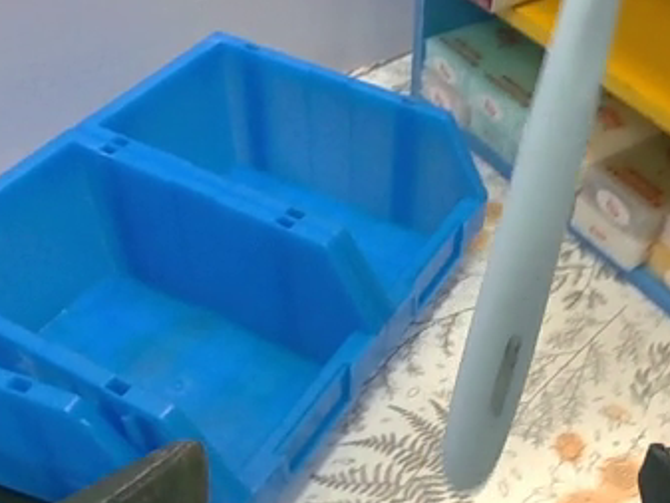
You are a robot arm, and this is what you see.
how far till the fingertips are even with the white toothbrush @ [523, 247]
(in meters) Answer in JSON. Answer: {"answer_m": 0.020}
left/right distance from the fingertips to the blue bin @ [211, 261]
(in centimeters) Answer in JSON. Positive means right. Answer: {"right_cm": -14.5}
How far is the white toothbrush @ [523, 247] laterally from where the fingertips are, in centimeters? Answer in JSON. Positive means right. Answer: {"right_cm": 1.7}
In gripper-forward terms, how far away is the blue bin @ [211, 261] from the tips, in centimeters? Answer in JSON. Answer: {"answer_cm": 29.9}
